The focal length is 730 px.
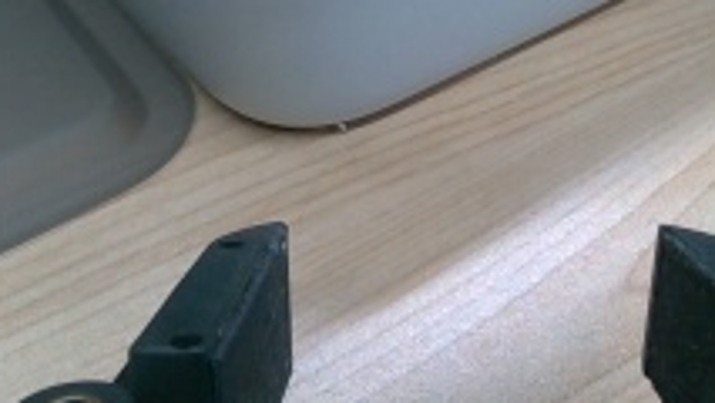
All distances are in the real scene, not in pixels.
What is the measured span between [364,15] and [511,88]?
5.1 centimetres

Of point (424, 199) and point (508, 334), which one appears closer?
point (508, 334)

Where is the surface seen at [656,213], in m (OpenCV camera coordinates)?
(0.064, 0.003, 0.152)

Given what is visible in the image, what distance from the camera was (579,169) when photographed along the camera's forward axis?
16.1 centimetres

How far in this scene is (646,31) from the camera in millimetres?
195

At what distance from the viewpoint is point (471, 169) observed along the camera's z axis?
16.0 cm

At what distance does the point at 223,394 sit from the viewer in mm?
69

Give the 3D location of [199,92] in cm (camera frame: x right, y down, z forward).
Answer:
(-3.7, -2.5, 17.5)

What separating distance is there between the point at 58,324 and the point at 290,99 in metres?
0.063

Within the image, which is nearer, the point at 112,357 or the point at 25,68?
the point at 112,357

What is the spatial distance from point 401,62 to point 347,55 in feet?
0.050

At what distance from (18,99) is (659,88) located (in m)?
0.152

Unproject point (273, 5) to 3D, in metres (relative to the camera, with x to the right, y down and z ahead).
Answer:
(-0.015, -0.037, 0.139)

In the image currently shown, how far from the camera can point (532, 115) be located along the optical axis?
0.564ft

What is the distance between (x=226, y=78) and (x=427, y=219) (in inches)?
2.07

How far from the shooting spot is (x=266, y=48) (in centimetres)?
14.7

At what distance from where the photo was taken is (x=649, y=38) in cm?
19.2

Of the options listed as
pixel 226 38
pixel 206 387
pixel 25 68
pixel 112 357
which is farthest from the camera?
pixel 25 68

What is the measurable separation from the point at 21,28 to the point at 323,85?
0.085m

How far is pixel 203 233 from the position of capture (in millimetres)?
148

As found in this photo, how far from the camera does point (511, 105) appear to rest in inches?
6.86

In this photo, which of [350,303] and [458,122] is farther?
[458,122]

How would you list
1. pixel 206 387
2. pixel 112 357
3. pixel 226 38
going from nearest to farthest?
pixel 206 387
pixel 112 357
pixel 226 38
